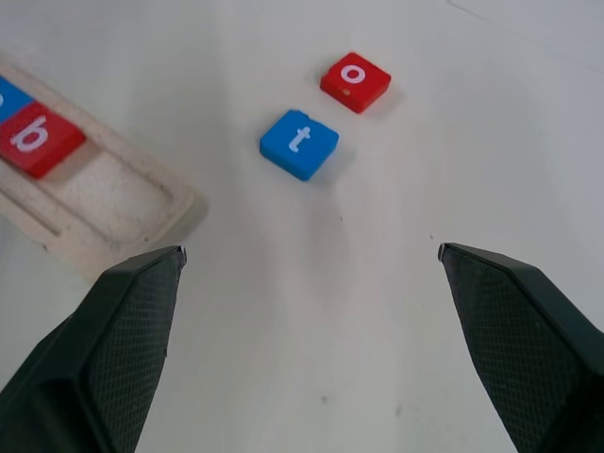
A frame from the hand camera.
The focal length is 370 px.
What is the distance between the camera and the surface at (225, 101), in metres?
Somewhere near 0.210 metres.
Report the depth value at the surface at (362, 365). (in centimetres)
Roughly 15.1 centimetres.
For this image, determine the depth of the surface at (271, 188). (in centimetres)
It's 18.8 centimetres away.
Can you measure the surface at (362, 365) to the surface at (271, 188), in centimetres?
9.3 centimetres or so.
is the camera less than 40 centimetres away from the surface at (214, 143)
Yes
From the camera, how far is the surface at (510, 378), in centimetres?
Roughly 7.3 centimetres.
